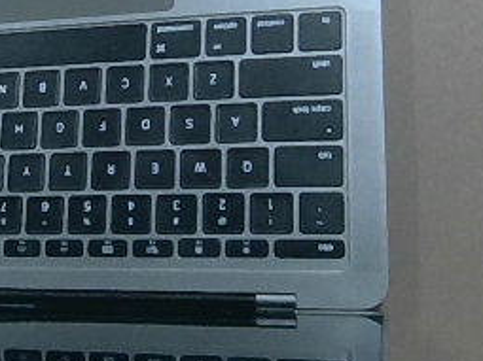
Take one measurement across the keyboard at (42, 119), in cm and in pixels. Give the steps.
Real size ≈ 10.1 cm
Edge pixels: (40, 28), (47, 255)
Size in the image = √((47 − 40)² + (255 − 28)²) = 227 px
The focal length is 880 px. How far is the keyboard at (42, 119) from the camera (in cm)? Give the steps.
Depth = focal length × real size / size in the image = 880 × 10.1 / 227 = 39.2 cm
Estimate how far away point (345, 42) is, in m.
0.350
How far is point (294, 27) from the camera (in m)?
0.357
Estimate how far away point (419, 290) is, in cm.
32.7
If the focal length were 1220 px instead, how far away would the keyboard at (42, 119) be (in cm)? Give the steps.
Depth = focal length × real size / size in the image = 1220 × 10.1 / 227 = 54.3 cm
